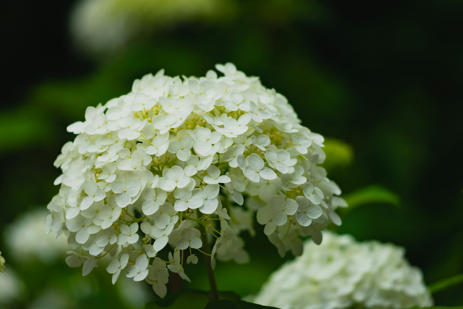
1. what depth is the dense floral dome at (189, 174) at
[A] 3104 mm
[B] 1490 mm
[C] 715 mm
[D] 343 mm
D
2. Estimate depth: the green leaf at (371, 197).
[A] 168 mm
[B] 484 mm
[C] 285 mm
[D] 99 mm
B
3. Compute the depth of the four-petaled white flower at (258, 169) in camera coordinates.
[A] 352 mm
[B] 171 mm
A
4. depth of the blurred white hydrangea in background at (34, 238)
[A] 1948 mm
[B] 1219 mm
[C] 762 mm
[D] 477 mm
C
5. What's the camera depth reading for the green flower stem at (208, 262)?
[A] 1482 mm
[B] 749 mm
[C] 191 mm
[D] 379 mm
D
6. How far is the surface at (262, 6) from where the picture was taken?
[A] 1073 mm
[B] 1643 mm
A
